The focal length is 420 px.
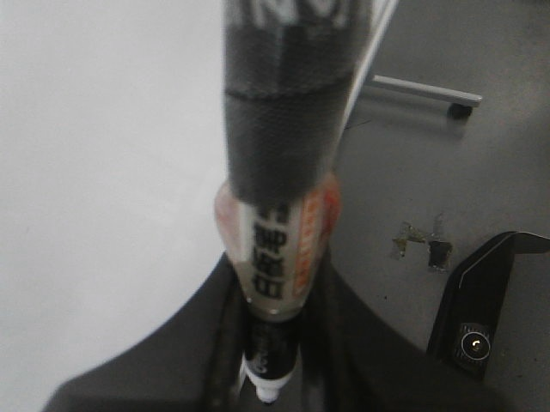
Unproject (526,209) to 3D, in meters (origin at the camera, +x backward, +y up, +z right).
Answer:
(-1.087, -0.058, 0.641)

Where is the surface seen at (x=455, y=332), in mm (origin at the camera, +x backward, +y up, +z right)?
(-862, -296, 364)

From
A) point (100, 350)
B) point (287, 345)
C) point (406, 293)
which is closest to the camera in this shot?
point (287, 345)

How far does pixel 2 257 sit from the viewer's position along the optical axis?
0.895 feet

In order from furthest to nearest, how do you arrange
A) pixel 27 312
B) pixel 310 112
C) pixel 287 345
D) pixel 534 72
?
1. pixel 534 72
2. pixel 27 312
3. pixel 287 345
4. pixel 310 112

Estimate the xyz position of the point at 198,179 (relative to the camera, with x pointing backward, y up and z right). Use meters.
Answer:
(-0.352, 0.006, -0.065)

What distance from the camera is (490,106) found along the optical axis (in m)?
1.211

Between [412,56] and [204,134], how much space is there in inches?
45.81

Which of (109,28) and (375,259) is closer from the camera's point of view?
(109,28)

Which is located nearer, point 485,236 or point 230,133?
point 230,133

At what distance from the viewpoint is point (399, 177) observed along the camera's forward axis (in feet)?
3.903

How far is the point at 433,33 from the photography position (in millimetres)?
1352

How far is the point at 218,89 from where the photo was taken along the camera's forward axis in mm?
352

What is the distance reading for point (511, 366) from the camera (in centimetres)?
81.1

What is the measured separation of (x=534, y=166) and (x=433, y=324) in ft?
1.653

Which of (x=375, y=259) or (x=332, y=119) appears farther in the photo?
(x=375, y=259)

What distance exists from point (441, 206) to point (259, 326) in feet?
3.691

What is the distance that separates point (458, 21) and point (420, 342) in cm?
98.5

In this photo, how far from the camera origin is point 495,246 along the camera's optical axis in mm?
945

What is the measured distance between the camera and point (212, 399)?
58mm

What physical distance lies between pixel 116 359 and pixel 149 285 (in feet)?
0.922

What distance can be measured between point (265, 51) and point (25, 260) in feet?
0.926

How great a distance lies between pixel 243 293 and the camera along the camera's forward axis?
9.8cm
